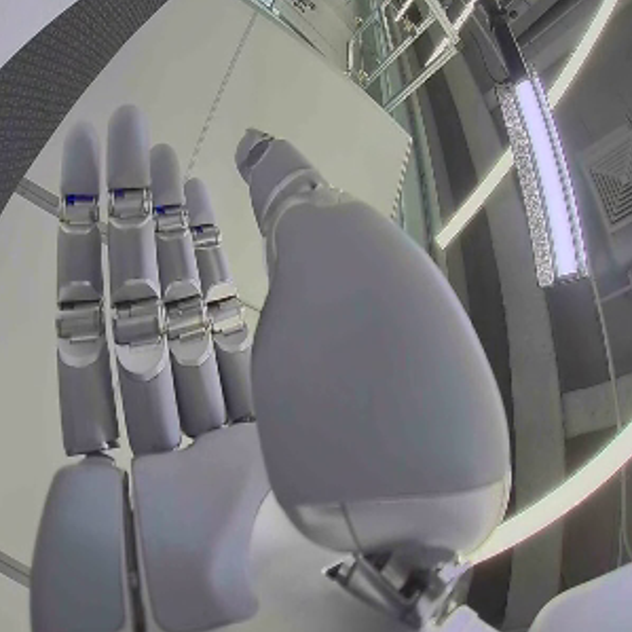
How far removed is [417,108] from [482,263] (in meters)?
1.32

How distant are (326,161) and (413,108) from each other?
192.2cm

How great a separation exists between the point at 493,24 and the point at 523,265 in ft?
5.92

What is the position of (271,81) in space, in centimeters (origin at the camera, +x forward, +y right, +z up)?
(88.6, -15.1, 68.9)

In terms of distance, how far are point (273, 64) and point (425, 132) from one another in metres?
2.30

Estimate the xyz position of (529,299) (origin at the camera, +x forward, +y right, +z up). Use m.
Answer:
(1.799, 1.572, 0.031)

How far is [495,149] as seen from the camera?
2.03m

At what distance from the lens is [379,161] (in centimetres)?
122.5

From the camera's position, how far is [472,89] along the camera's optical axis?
2.16 metres

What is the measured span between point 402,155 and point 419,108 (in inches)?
62.98

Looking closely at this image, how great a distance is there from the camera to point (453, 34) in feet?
3.05

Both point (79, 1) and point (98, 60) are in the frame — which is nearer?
point (79, 1)

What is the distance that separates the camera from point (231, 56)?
79.0 centimetres

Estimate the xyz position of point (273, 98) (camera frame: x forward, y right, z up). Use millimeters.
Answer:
(910, -145, 641)

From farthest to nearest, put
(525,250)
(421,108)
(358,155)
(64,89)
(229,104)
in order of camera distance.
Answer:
1. (421,108)
2. (525,250)
3. (358,155)
4. (229,104)
5. (64,89)

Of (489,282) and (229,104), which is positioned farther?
(489,282)

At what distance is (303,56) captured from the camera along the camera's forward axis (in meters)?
0.91

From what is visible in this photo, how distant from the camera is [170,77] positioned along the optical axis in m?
0.71

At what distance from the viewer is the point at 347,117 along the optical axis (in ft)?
3.54

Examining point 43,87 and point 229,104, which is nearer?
point 43,87

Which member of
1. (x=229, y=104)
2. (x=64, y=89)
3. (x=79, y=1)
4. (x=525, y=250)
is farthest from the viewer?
(x=525, y=250)

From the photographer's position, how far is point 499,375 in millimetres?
1951

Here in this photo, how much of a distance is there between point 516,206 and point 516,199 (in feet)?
0.14
